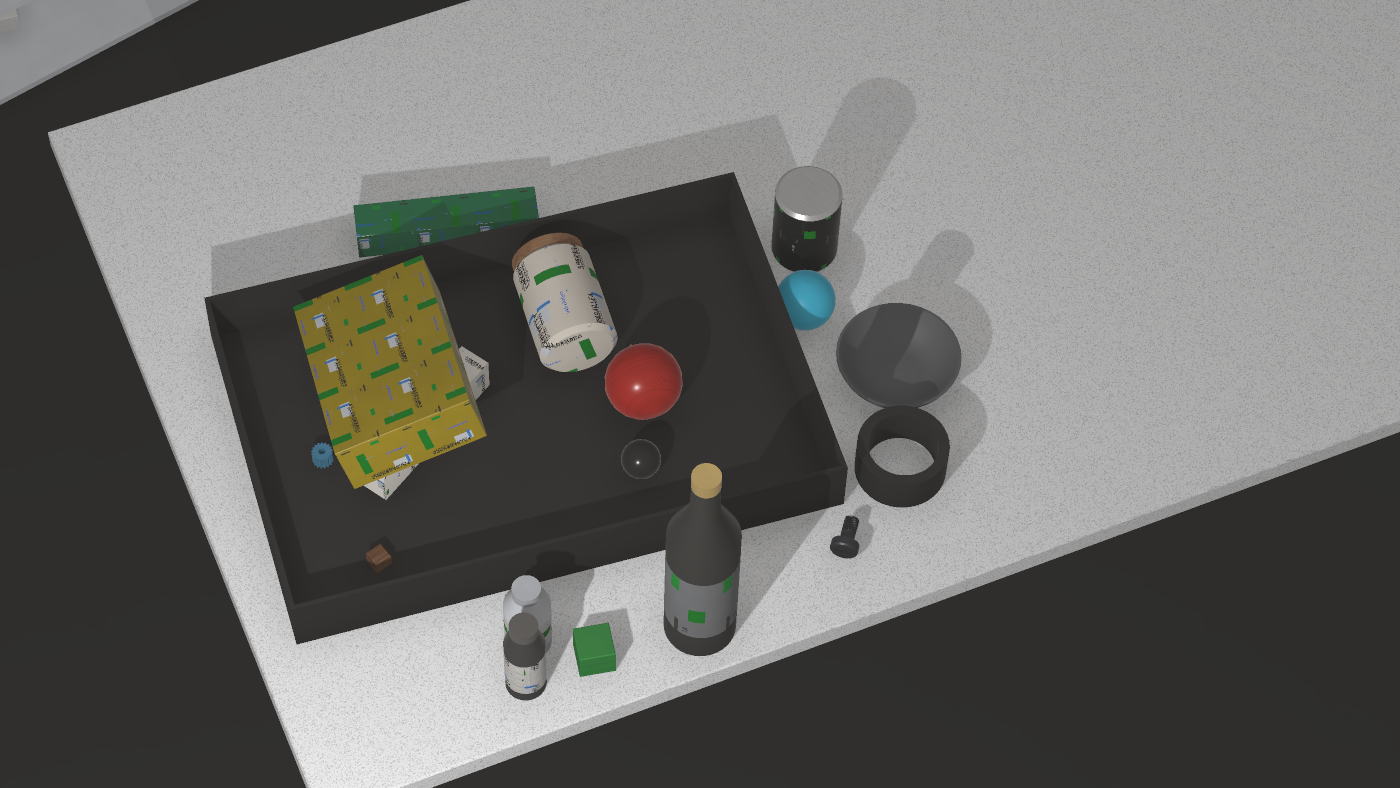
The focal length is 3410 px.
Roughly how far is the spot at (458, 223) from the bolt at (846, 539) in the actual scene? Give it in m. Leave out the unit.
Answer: 0.58
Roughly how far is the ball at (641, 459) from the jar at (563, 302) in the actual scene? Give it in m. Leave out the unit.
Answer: 0.19
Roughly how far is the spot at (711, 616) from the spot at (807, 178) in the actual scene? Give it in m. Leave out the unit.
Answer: 0.54
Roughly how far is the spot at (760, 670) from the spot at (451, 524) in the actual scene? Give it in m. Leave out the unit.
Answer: 0.96
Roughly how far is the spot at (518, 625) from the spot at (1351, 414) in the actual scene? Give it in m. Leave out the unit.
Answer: 0.97
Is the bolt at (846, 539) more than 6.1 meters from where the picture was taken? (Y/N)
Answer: N
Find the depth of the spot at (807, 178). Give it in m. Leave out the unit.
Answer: 3.74
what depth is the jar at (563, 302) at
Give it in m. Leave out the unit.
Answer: 3.67
